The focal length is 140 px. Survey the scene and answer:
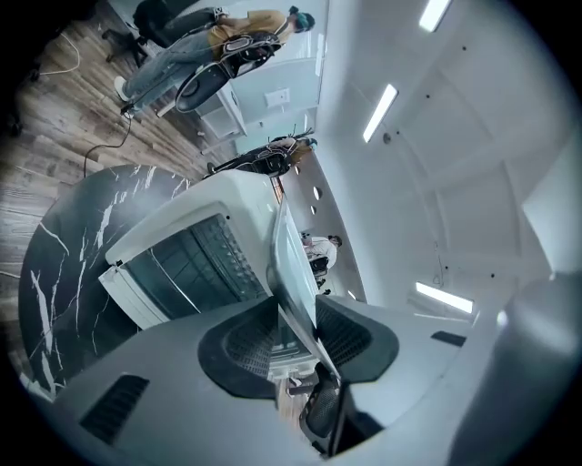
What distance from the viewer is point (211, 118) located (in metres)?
1.928

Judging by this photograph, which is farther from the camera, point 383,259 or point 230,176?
point 383,259

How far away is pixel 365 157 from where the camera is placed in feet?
10.094

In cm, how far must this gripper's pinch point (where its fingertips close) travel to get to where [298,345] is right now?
24.1

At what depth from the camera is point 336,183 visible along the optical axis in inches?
129.70

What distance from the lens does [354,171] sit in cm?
323.3

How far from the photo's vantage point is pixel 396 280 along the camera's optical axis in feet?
9.982

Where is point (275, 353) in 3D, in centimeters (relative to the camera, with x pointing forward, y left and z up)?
(24.4, 4.2, -27.3)

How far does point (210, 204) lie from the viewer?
94 millimetres

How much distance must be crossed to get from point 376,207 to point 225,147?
390.1cm

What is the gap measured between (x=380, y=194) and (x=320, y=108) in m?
2.534

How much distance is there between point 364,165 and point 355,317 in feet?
12.961

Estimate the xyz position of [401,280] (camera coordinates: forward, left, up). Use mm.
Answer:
(3014, -2882, -1343)

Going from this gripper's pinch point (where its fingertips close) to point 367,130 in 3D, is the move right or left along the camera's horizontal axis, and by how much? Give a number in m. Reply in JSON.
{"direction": "right", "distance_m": 1.381}

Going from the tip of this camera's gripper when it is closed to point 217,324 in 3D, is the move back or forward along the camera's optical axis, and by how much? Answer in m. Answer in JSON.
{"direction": "back", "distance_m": 0.058}

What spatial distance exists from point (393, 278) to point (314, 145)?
365.4cm

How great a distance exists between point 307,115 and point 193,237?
3.751 meters

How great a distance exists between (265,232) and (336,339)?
96 mm

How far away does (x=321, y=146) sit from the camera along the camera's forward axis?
3378 millimetres

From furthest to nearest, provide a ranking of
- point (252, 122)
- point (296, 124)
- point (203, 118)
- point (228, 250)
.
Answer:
point (296, 124)
point (252, 122)
point (203, 118)
point (228, 250)

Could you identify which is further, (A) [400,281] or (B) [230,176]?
(A) [400,281]

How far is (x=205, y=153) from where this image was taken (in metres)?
1.789

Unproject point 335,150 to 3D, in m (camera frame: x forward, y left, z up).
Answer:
(3.336, -1.114, 2.176)

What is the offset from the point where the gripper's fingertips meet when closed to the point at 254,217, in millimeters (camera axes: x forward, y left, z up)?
(-7, 38, 64)

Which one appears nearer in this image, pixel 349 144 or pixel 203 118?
pixel 203 118

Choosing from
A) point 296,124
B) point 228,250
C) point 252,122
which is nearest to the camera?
point 228,250

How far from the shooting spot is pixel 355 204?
321.9cm
